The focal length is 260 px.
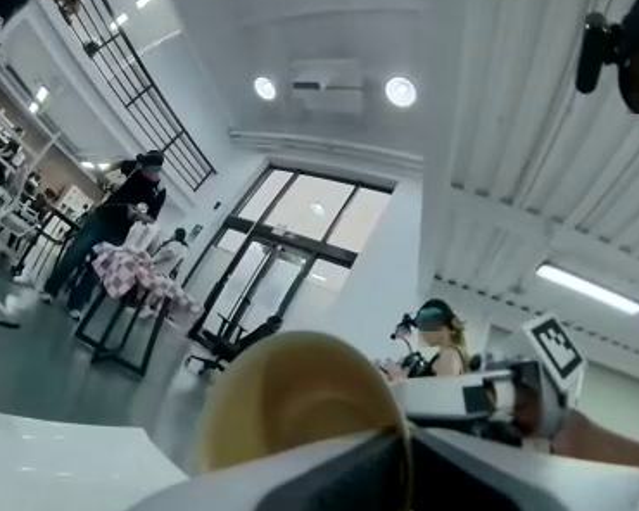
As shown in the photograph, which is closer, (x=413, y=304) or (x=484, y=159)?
(x=484, y=159)

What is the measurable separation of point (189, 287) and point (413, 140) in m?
5.437

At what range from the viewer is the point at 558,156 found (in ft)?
4.409

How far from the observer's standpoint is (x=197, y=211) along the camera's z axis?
618.5cm

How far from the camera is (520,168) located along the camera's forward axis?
1.634 metres

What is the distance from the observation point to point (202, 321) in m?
4.945

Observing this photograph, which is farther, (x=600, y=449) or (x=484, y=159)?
(x=484, y=159)

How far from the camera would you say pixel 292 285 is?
490.0 cm

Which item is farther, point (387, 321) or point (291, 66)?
point (291, 66)

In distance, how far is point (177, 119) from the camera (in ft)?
18.463

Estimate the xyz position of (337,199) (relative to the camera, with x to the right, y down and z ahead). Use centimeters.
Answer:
(36.6, -121.7, 571.2)

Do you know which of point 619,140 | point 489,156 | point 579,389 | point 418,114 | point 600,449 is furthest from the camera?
point 418,114

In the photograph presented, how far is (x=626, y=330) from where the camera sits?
6.141ft

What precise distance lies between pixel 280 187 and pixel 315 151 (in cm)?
115.8

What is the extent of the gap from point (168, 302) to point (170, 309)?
0.066 m

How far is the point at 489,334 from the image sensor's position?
310.6cm

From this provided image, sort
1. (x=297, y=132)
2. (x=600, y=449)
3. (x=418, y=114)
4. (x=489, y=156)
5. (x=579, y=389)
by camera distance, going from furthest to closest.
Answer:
1. (x=297, y=132)
2. (x=418, y=114)
3. (x=579, y=389)
4. (x=489, y=156)
5. (x=600, y=449)

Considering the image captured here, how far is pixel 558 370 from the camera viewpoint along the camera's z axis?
0.431 feet

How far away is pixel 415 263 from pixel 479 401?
4.127m

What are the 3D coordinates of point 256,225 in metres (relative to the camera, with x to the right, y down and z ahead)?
(-1.352, -0.654, 5.810)

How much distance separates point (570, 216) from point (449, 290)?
7.329 ft

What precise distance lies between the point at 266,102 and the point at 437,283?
5.651 metres

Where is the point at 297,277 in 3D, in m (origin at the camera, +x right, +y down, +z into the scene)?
(-0.407, 0.394, 4.960)
